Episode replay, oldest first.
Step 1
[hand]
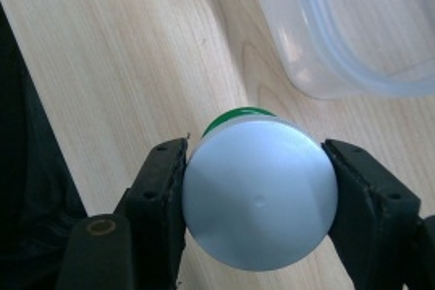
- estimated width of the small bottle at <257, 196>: 3.9 cm
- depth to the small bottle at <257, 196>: 8.6 cm
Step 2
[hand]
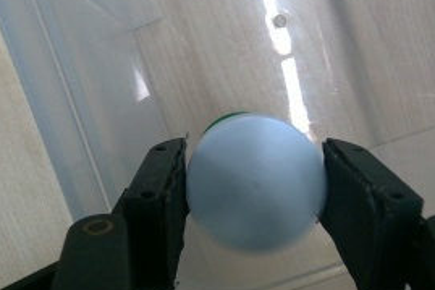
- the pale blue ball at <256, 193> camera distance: 8.7 cm
